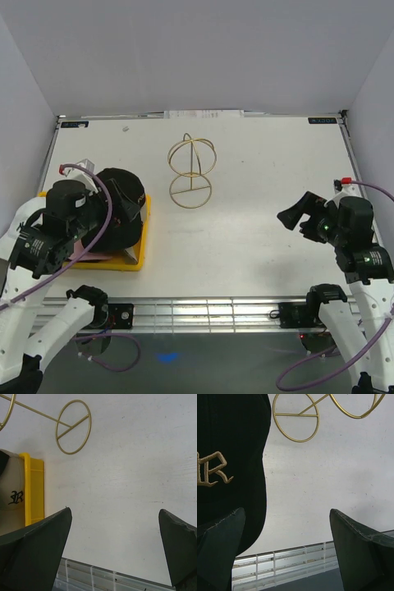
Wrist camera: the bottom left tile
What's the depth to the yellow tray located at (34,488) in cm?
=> 49.1 cm
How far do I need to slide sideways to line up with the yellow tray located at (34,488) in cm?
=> left: 25.8 cm
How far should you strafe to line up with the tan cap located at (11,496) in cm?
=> left: 30.0 cm
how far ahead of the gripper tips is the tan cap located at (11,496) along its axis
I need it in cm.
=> 19.4 cm
